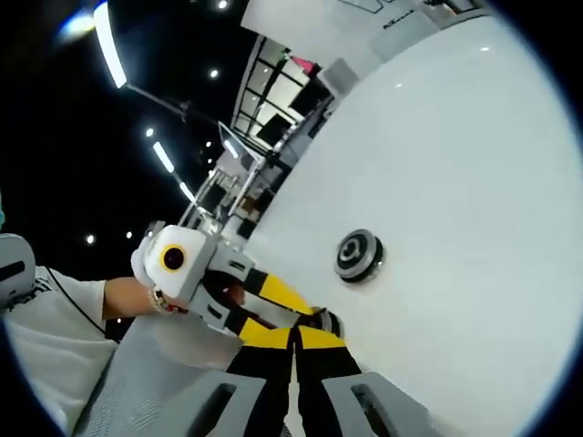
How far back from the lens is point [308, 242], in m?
The depth is 0.261 m.
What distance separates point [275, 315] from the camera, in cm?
Estimated at 22.2 cm.
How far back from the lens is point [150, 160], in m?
Maybe 2.558 m.
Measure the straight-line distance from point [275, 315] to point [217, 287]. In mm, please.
About 79 mm.
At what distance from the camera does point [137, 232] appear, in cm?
Maybe 335.7 cm.
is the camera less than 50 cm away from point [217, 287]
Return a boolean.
True
